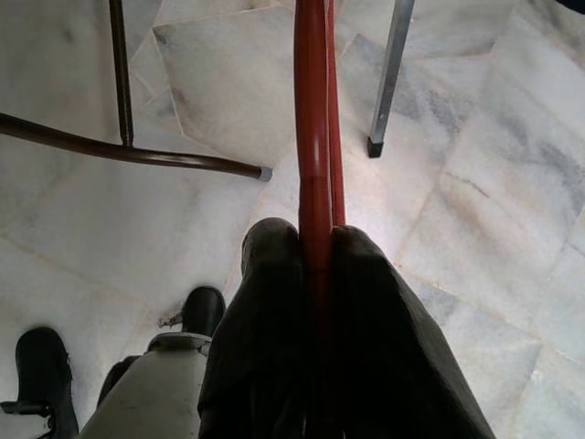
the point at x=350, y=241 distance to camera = 0.082 m.
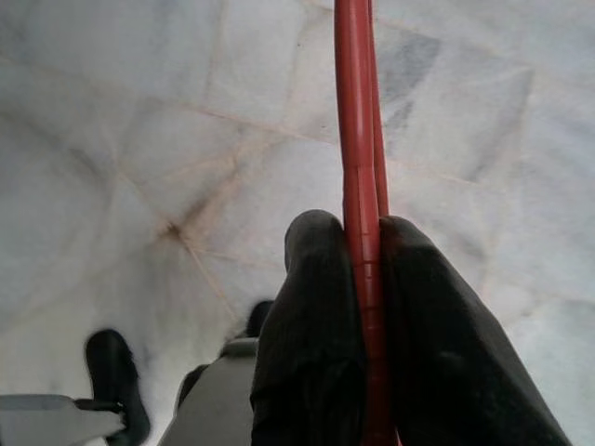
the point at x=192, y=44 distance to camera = 0.639 m.
